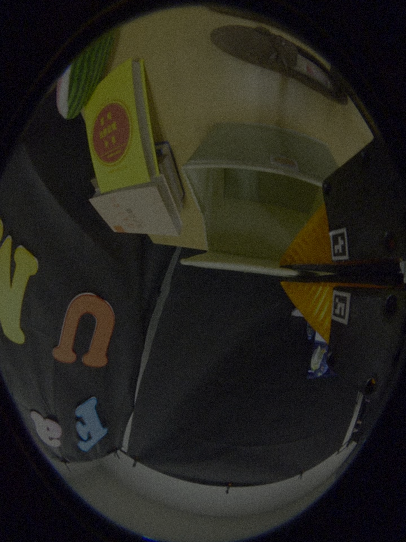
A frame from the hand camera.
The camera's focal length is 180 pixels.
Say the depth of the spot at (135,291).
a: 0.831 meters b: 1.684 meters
a
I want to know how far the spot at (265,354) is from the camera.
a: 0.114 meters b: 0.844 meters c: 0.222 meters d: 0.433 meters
b
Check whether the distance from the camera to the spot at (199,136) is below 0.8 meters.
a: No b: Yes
b
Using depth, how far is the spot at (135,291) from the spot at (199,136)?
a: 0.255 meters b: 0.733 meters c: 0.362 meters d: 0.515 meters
b
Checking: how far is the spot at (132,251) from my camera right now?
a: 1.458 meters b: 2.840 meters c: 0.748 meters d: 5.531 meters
c
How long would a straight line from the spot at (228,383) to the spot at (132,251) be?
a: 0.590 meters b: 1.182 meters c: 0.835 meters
c
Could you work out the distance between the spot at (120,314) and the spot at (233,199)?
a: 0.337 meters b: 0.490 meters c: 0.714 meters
c
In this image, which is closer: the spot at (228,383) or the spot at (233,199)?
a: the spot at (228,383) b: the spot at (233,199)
b
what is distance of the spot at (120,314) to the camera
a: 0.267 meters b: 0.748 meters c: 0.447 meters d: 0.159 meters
b
